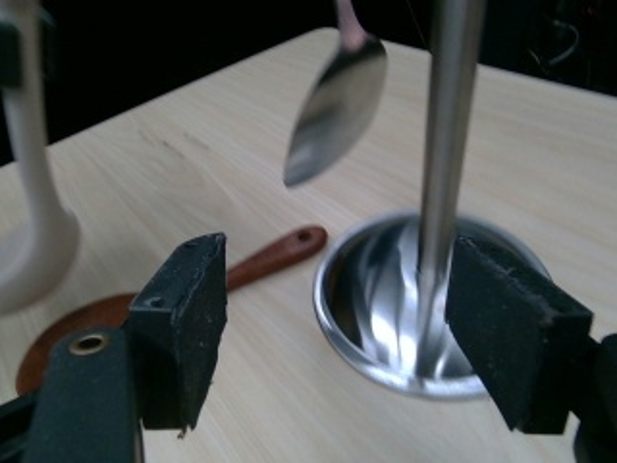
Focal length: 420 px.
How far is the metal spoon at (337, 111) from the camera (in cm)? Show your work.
Real size: about 8.4 cm
Edges: (293, 185), (379, 42)
Size in the image = sqrt((379 - 293)^2 + (185 - 42)^2) = 167 px
Distance from the camera = focal length * real size / size in the image = 420 * 8.4 / 167 = 21.1 cm
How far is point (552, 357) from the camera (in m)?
0.067
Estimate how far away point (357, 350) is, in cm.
23.9
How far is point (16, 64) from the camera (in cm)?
14.8
